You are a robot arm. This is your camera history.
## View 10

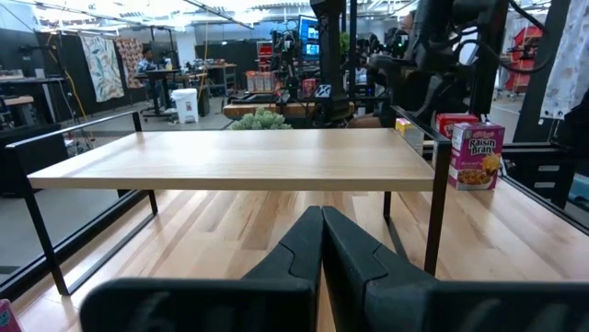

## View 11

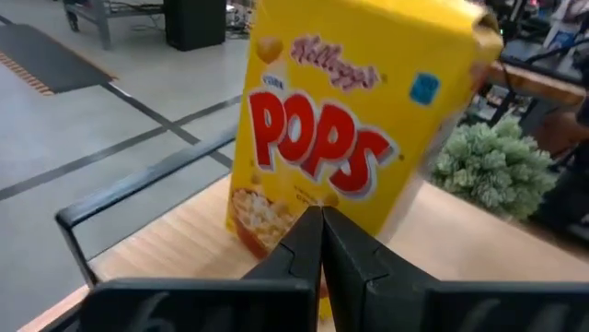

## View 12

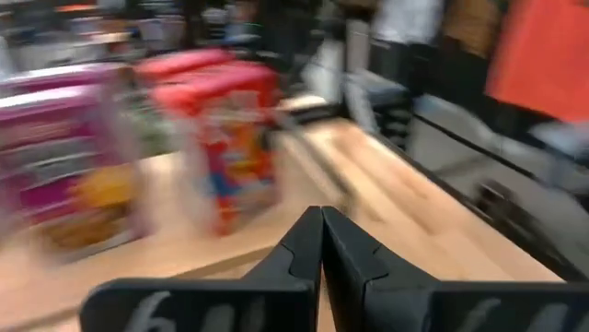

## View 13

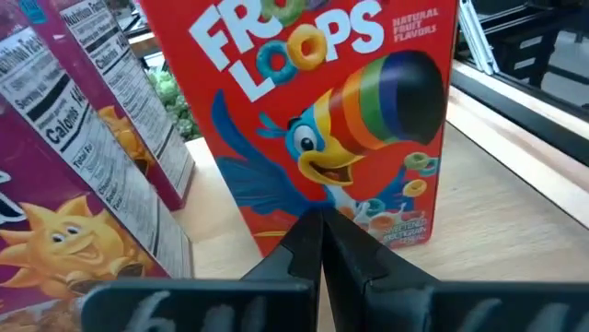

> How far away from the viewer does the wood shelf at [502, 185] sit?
~0.145 meters.
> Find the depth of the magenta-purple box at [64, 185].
~0.082 meters.
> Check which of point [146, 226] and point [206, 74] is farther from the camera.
Point [146, 226].
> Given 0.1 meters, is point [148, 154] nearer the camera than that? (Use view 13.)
No.
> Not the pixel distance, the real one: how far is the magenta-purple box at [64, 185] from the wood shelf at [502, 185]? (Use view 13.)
~0.178 meters.
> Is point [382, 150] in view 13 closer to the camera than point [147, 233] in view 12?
Yes.
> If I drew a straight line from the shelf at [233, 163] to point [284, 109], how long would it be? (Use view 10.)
~1.429 meters.
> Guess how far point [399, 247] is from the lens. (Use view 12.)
~0.426 meters.
